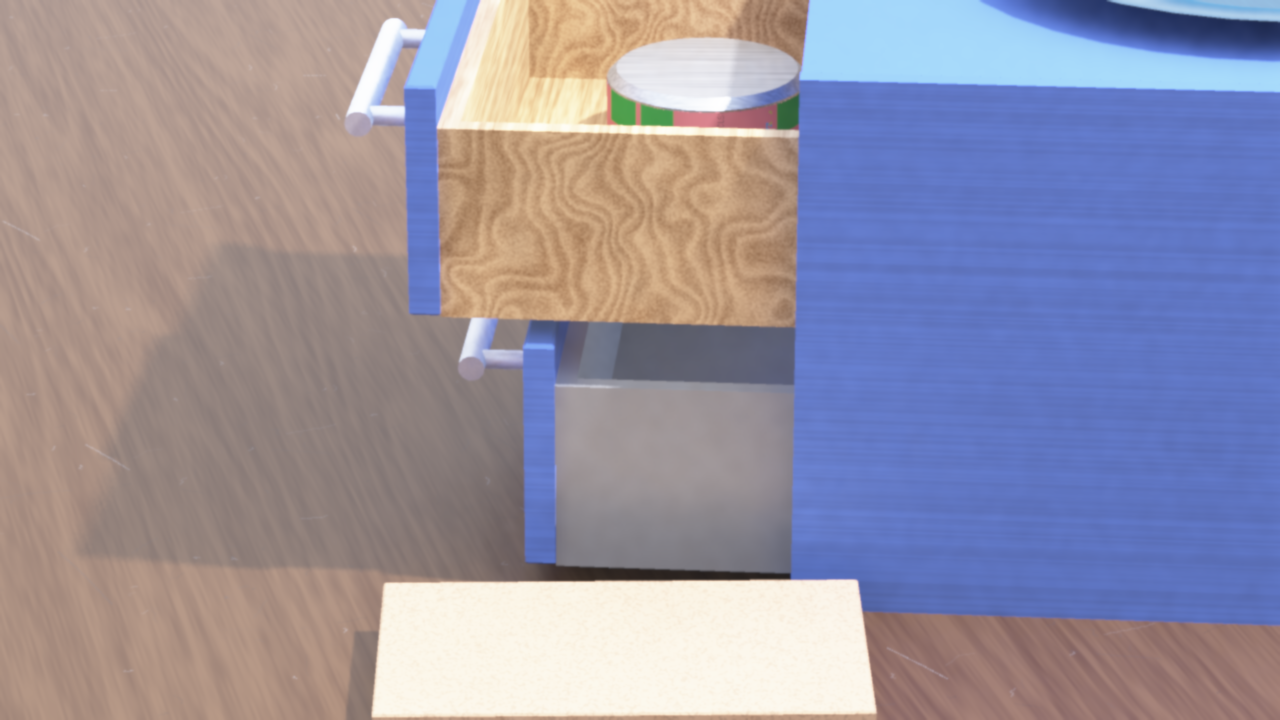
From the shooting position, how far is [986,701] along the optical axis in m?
1.54

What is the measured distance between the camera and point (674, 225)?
1.57 meters

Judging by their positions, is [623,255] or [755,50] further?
[755,50]

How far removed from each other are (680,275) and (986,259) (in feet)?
0.39

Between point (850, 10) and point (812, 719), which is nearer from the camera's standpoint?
point (812, 719)

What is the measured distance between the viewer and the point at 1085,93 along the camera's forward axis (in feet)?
4.99

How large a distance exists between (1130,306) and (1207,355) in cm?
3.5

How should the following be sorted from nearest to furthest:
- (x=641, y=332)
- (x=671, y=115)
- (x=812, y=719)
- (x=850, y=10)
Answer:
(x=812, y=719), (x=850, y=10), (x=671, y=115), (x=641, y=332)

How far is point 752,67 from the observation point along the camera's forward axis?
68.56 inches

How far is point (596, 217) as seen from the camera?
156.9cm

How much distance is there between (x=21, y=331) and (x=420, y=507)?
26.5 centimetres

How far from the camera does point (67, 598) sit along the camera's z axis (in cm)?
162.1

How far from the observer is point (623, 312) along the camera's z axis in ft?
5.20

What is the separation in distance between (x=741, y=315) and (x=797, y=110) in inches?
6.85

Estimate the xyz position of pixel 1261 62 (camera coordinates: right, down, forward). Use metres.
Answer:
(0.233, -0.112, 1.545)

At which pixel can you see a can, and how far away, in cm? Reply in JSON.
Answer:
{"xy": [705, 86], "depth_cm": 172.0}

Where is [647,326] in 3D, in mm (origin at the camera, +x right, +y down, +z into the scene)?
(3, -15, 1843)

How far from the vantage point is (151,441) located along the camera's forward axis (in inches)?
69.17
